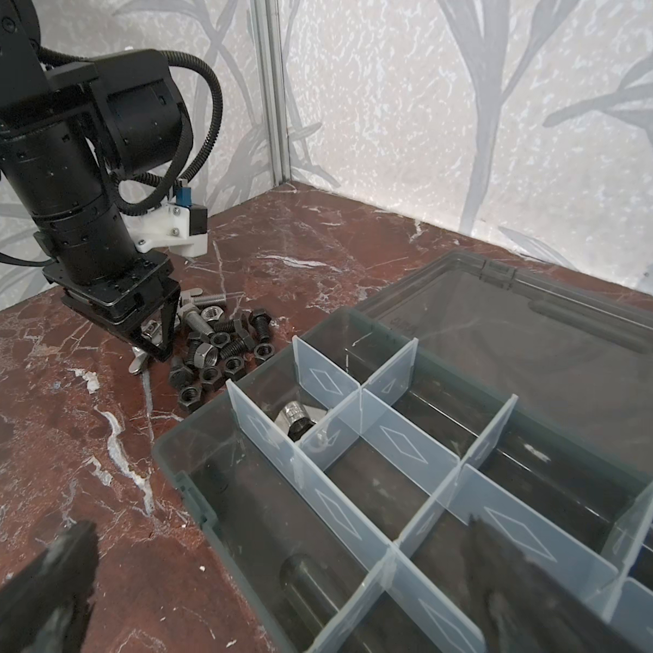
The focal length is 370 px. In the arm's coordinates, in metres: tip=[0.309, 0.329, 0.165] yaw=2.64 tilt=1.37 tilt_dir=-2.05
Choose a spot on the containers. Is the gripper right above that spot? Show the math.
Containers: pixel (406, 447)
Where the gripper would land: below the image
Error right in the image ≈ 0.075 m
Error up in the image ≈ 0.102 m
Image right, in the arm's axes = (cos(yaw), sin(yaw)) = (cos(2.64), sin(2.64)) = (-0.877, 0.481)
Image up, in the arm's axes = (-sin(yaw), cos(yaw)) = (-0.481, -0.877)
Move = error right × image right + error up × image up = 0.075 × (-0.877, 0.481) + 0.102 × (-0.481, -0.877) = (-0.115, -0.053) m
New position = tip + move = (0.309, 0.329) + (-0.115, -0.053) = (0.194, 0.276) m
Length of the move = √((-0.115)² + (-0.053)²) = 0.127 m
Lined up (within 0.02 m)? 0.127 ≥ 0.02, so no
